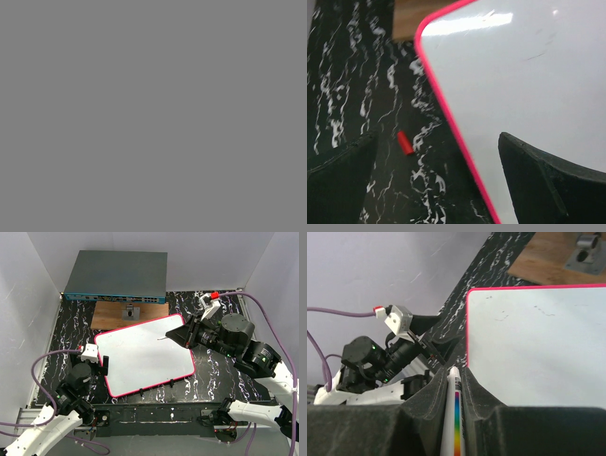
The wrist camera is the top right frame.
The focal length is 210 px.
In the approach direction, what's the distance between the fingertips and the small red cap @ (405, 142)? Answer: Looks like 3.6 in.
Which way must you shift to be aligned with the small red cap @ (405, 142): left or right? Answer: Left, that's it.
